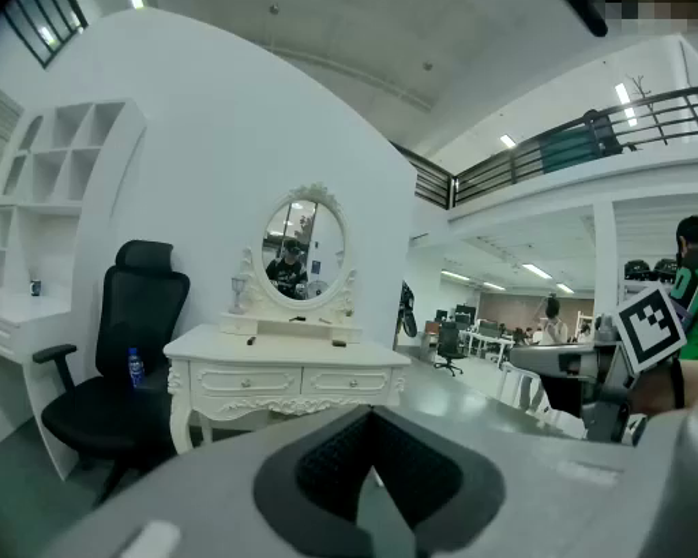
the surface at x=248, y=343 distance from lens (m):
0.8
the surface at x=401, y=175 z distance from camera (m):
1.4
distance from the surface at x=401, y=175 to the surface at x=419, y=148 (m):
3.3
